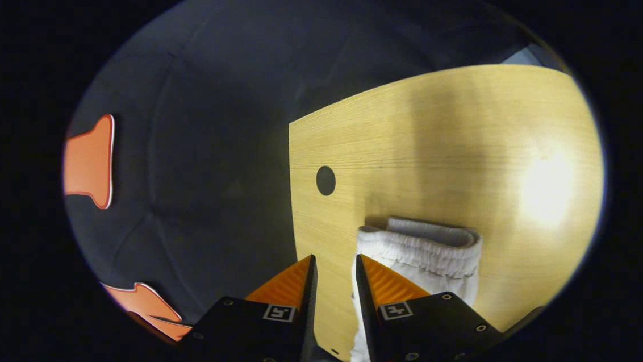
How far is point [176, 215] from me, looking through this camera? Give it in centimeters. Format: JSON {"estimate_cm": 24.1}
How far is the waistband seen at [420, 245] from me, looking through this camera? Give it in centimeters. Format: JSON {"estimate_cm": 16.0}
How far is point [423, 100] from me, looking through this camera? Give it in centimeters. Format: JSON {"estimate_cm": 18.2}
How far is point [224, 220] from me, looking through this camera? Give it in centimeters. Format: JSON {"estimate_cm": 31.0}
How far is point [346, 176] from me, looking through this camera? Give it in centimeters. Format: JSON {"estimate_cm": 29.7}
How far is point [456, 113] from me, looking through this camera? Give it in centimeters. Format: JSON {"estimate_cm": 14.9}
